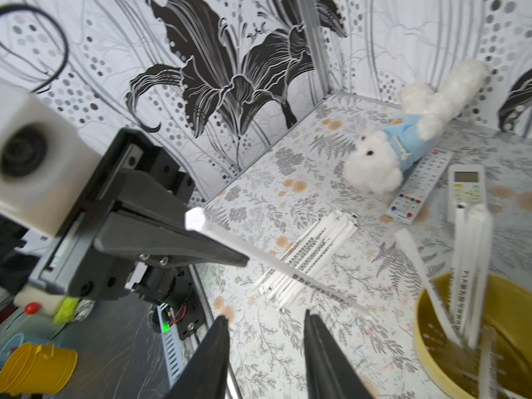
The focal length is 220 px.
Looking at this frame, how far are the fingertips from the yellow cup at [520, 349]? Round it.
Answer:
About 0.35 m
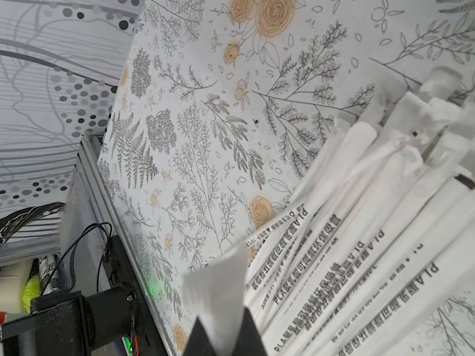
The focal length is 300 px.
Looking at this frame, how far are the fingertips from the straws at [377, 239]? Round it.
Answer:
About 0.13 m
